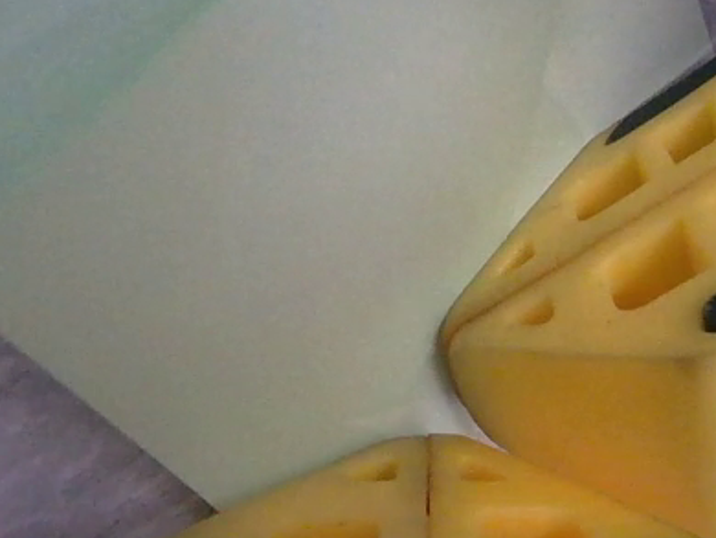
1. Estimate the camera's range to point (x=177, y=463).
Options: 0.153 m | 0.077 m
0.077 m
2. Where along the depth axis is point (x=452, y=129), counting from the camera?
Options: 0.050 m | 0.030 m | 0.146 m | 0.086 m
0.086 m
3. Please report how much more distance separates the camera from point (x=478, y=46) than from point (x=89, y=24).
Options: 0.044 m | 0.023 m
0.023 m
